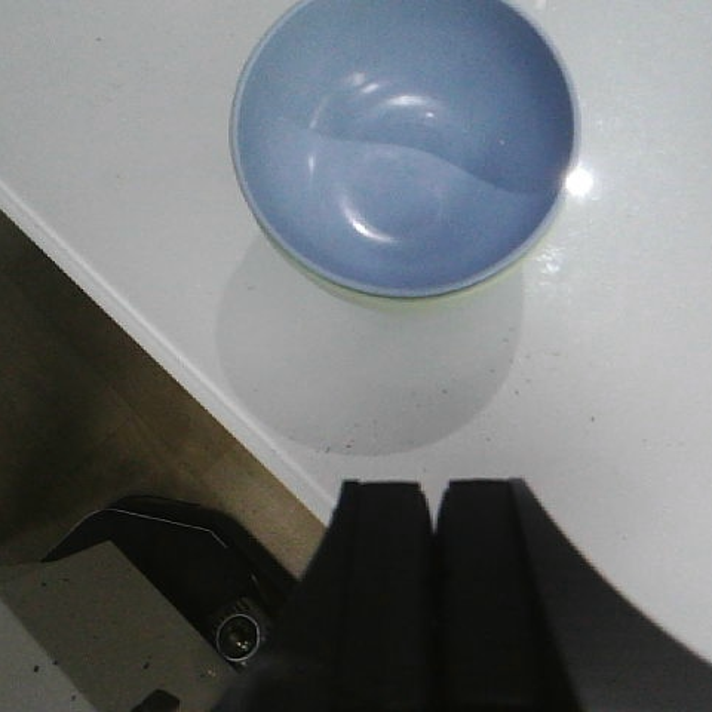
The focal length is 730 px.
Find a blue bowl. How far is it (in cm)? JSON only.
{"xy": [404, 126], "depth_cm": 34.2}
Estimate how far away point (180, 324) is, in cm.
33.6
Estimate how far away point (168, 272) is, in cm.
34.5
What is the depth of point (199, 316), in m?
0.337
